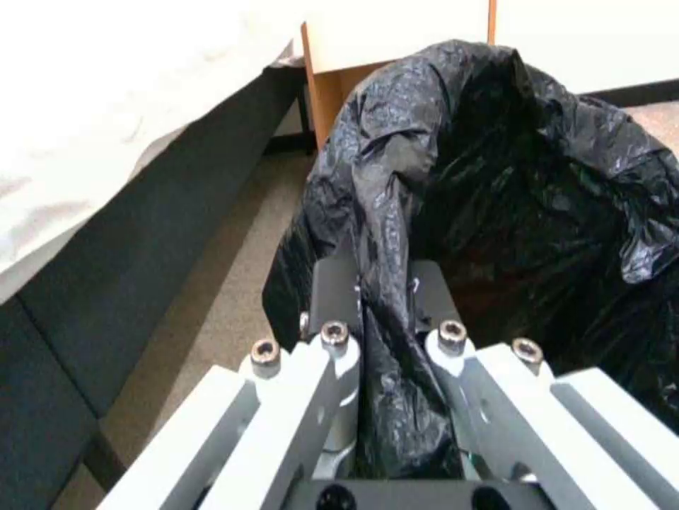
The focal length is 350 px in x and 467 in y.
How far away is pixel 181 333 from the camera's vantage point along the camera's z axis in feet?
2.319

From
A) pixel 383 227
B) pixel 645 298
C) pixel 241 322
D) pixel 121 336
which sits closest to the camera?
pixel 383 227

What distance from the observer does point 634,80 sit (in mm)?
994

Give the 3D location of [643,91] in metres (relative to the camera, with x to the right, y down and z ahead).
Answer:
(0.891, -0.354, 1.005)

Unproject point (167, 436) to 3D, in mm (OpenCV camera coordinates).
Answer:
(-37, 29, 74)

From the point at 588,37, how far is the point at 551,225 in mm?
1071

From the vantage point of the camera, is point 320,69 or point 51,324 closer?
point 51,324

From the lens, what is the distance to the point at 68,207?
25.5 centimetres

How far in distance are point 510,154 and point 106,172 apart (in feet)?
1.019

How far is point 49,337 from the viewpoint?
0.953ft

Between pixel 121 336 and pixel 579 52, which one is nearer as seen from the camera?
pixel 121 336

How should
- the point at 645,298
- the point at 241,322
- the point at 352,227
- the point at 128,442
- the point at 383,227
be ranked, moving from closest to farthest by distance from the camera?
the point at 383,227, the point at 352,227, the point at 645,298, the point at 128,442, the point at 241,322

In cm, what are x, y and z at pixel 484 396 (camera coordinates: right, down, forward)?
(3.7, 2.7, 8.7)

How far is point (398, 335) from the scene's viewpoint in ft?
0.331

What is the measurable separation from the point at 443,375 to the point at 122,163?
13.08 inches

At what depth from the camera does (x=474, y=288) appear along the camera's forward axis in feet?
0.664

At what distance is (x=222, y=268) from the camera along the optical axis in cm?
83.8

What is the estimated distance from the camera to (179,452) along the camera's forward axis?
72mm

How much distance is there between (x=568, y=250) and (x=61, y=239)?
1.185 feet

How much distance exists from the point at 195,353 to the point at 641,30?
4.206ft

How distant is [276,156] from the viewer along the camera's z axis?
1.245 metres

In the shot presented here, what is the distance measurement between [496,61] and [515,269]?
0.091 m

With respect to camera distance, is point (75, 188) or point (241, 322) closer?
point (75, 188)
